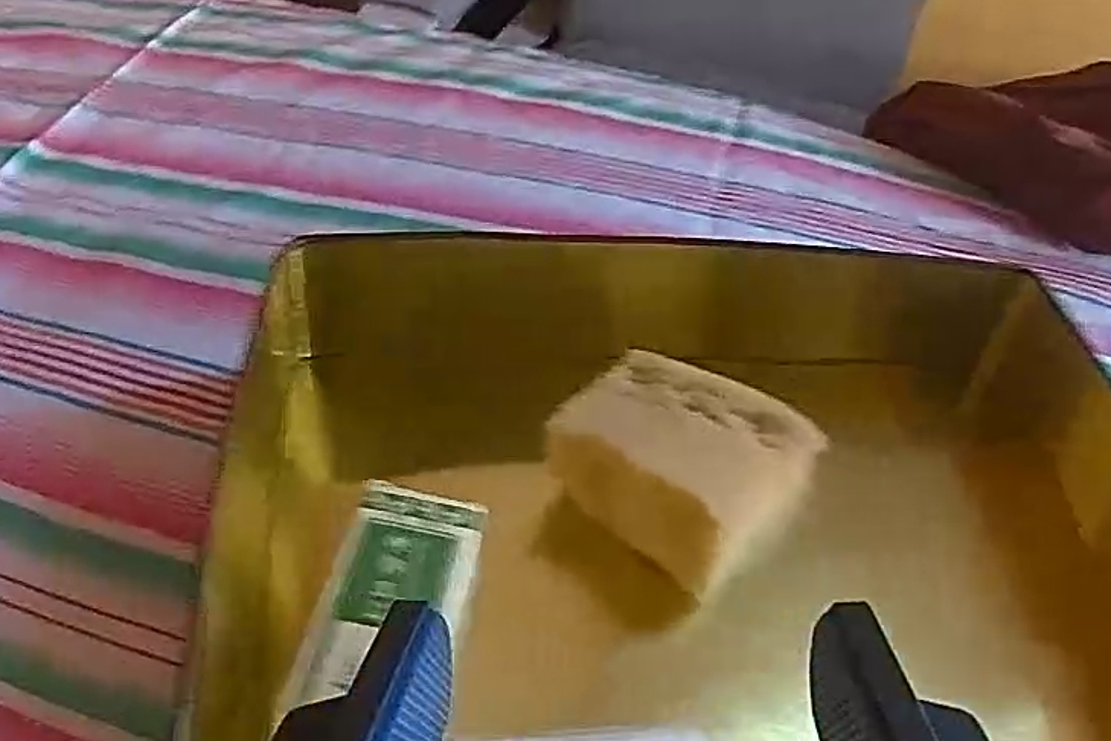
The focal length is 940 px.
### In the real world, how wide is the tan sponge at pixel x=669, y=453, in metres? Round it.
Looks like 0.07 m.

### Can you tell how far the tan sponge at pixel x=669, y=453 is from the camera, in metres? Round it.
I'd say 0.26 m.

